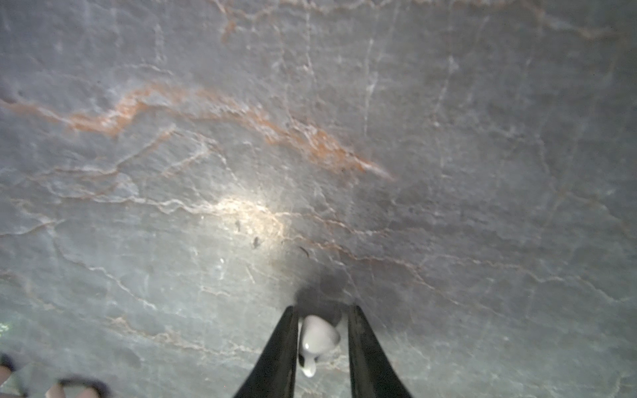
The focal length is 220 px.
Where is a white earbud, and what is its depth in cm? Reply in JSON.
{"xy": [319, 337], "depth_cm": 8.8}
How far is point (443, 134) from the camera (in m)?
0.073
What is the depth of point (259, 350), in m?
0.107
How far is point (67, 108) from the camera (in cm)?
8.4
